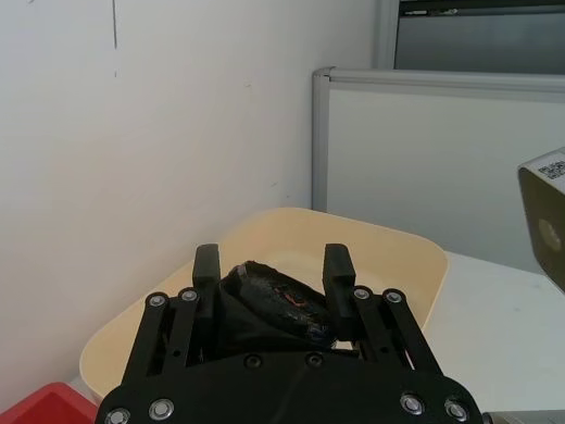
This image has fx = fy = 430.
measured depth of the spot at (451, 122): 68.2 cm
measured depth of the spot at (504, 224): 69.8 cm
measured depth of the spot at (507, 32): 86.3 cm
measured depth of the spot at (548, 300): 61.4 cm
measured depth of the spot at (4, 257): 35.6 cm
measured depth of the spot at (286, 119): 71.4 cm
